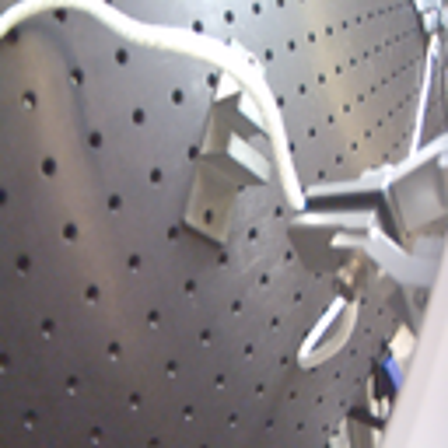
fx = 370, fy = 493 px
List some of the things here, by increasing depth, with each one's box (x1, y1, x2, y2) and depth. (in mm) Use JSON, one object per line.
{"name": "gray metal bracket", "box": [186, 74, 270, 245], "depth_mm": 187}
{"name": "blue plastic part", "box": [382, 357, 402, 399], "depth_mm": 304}

